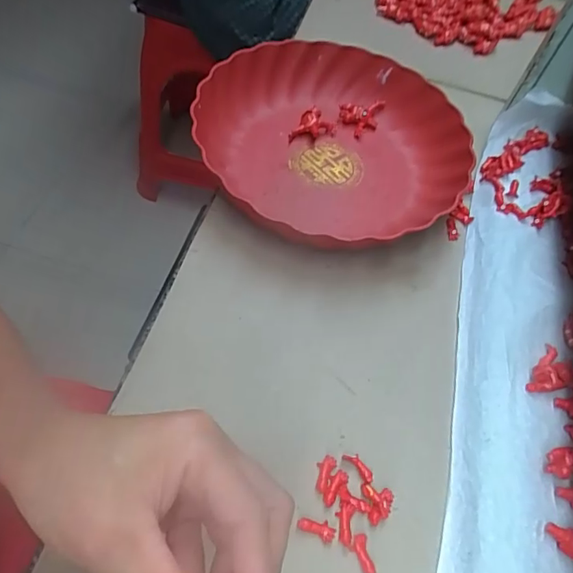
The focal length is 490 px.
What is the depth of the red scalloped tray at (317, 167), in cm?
44.4
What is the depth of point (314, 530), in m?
0.292
